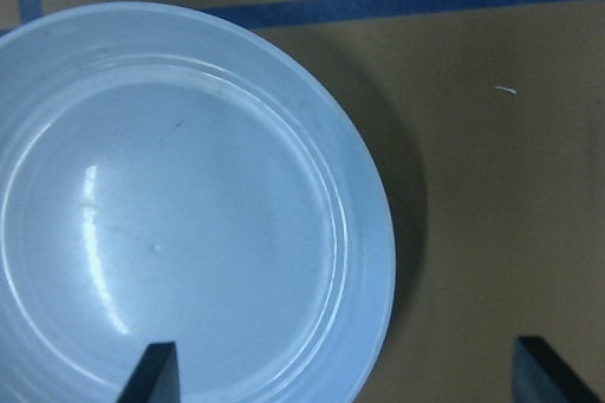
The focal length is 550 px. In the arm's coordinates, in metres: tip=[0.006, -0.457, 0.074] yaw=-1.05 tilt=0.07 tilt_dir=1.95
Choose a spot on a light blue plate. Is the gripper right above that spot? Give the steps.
Light blue plate: at (142, 177)
Where the gripper would land: (342, 282)
Error right in the image ≈ -0.084 m
Error up in the image ≈ 0.043 m
Image right, in the arm's axes = (cos(yaw), sin(yaw)) = (cos(-1.05), sin(-1.05)) = (0.498, -0.867)
Image up, in the arm's axes = (-sin(yaw), cos(yaw)) = (0.867, 0.498)
Move = error right · image right + error up · image up = -0.084 · (0.498, -0.867) + 0.043 · (0.867, 0.498) = (-0.005, 0.094) m
Goal = tip + move = (0.006, -0.457) + (-0.005, 0.094) = (0.001, -0.363) m
Length of the move = √((-0.005)² + 0.094²) = 0.094 m
Lined up (within 0.02 m)? 0.094 ≥ 0.02, so no
